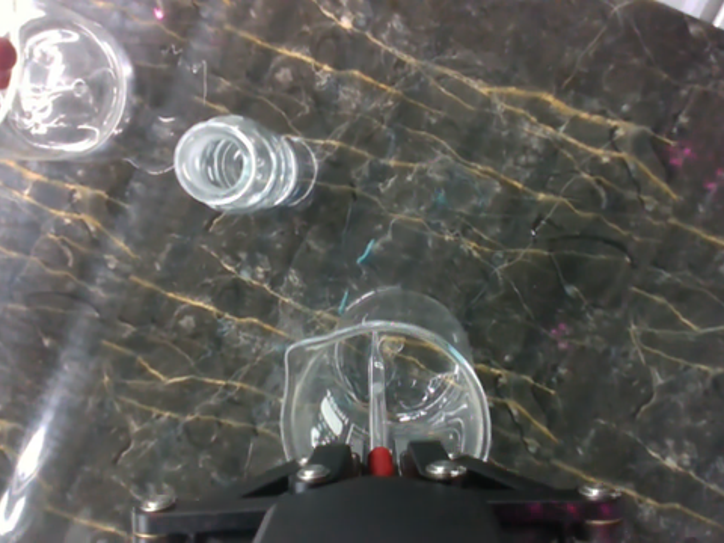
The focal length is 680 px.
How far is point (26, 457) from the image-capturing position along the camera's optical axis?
0.412 m

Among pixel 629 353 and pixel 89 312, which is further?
pixel 89 312

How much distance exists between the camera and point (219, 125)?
304 mm

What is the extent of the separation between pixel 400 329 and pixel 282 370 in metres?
0.072

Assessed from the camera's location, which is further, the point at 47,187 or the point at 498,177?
the point at 47,187

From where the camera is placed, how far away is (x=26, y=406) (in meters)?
0.408

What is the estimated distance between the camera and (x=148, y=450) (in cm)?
40.4

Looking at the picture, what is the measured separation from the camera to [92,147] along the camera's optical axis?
0.381 meters

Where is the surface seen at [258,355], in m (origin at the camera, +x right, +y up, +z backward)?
(-0.059, -0.048, -0.390)

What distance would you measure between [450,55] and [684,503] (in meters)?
0.278

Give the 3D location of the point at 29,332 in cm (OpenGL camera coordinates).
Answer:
(-19.0, -3.5, -40.1)

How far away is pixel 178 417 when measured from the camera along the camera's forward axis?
39.9cm

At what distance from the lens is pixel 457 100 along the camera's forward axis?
1.182ft

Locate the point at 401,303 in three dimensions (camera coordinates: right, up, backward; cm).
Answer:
(2.2, -1.8, -37.8)

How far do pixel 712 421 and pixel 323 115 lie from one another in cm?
27.1

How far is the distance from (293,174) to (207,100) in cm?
6.2

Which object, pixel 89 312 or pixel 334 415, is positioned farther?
pixel 89 312

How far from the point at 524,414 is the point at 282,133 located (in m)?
0.205

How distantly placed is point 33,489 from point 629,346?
1.161ft

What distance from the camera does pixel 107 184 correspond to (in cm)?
38.5

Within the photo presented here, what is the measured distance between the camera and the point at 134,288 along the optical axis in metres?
0.392
